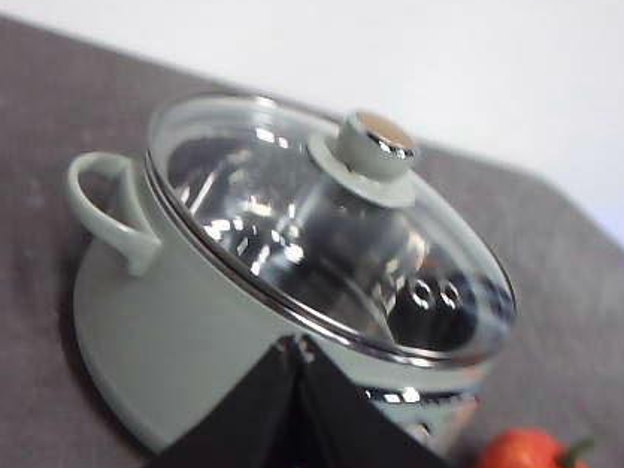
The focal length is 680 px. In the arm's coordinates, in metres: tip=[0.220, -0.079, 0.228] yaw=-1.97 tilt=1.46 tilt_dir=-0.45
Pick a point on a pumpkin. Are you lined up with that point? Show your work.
Pumpkin: pixel (530, 456)
Going straight down, the gripper lands: below the picture
Offset right in the picture ≈ 0.253 m
Offset up in the picture ≈ 0.221 m
Picture right, in the arm's axes = (cos(yaw), sin(yaw)) = (cos(-1.97), sin(-1.97)) = (-0.389, -0.921)
Picture up, in the arm's axes = (-sin(yaw), cos(yaw)) = (0.921, -0.389)
Move = offset right × picture right + offset up × picture up = 0.253 × (-0.389, -0.921) + 0.221 × (0.921, -0.389) = (0.105, -0.319) m
New position = tip + move = (0.220, -0.079) + (0.105, -0.319) = (0.325, -0.398) m
Length of the move = √(0.105² + (-0.319)²) = 0.336 m
Lined up (within 0.02 m)? 0.336 ≥ 0.02, so no
